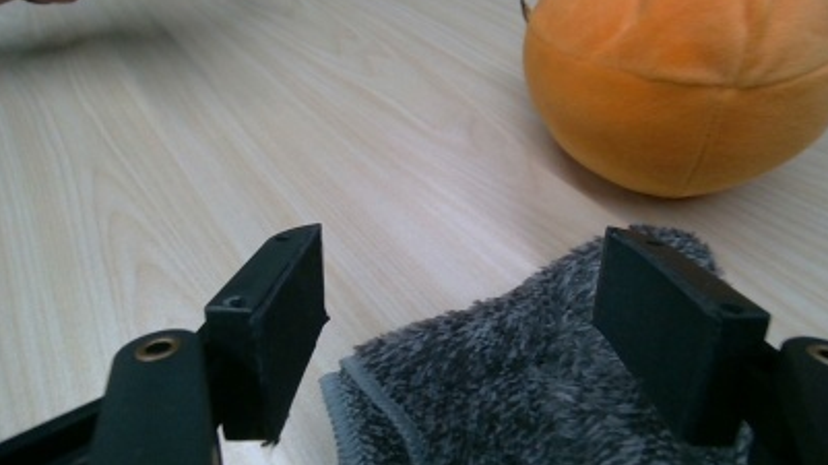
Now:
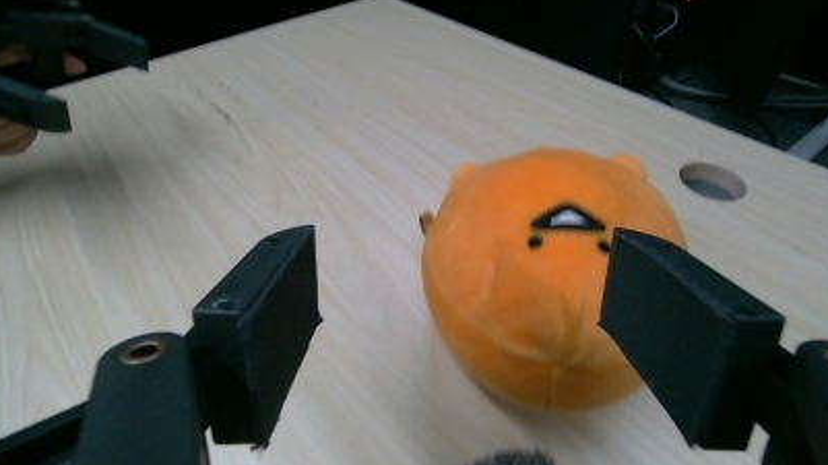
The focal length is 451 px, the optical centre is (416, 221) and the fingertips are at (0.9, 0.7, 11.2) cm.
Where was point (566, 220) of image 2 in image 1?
out of view
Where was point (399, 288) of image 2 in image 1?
[482, 112]
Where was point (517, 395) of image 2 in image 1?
[651, 167]
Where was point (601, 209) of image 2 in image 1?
out of view
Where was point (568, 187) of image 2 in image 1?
out of view
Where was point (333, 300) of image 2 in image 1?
[410, 124]
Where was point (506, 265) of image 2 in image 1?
out of view
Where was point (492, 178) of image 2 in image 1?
out of view
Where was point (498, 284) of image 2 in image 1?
[649, 4]
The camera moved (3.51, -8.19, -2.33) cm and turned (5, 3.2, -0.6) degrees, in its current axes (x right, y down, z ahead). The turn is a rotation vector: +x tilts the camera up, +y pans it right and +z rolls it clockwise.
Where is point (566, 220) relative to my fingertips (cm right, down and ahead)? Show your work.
Match in image 1: out of view, so can't triangulate
Estimated depth ≈ 18.0 cm
Right of the camera = (x − centre x) × depth ÷ focal length = (566 − 416) × 18.0 ÷ 451 = 6.0 cm
Down from the camera = (y − centre y) × depth ÷ focal length = (220 − 221) × 18.0 ÷ 451 = 0.0 cm
Offset = (right, down, depth) − fingertips = (6.0, 0.0, 18.0) − (0.9, 0.7, 11.2) = (5.1, -0.7, 6.8) cm
Would the fingertips close on that exact spot? no
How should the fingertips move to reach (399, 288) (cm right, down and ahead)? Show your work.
Match in image 1: (482, 112)
Lens distortion: small
Without the rotation = (482, 112) rotated by (-5, -3.2, 0.6) degrees = (456, 154)
Parallax in y = 154 − 288 = -134 px
Pixels from centre = 154 − 221 = -67 px
Depth = (focal length × move down − pixels from centre × move ahead) ÷ parallax = (451 × (-8.19) − (-67) × (-2.33)) ÷ (-134) = (-3693.69 − 156.11) ÷ (-134) = -3849.8 ÷ (-134) = 28.7 cm
Right of the camera = (x − centre x) × depth ÷ focal length = (399 − 416) × 28.7 ÷ 451 = -1.1 cm
Down from the camera = (y − centre y) × depth ÷ focal length = (288 − 221) × 28.7 ÷ 451 = 4.3 cm
Offset = (right, down, depth) − fingertips = (-1.1, 4.3, 28.7) − (0.9, 0.7, 11.2) = (-2.0, 3.6, 17.5) cm
Would the fingertips close on that exact spot? no
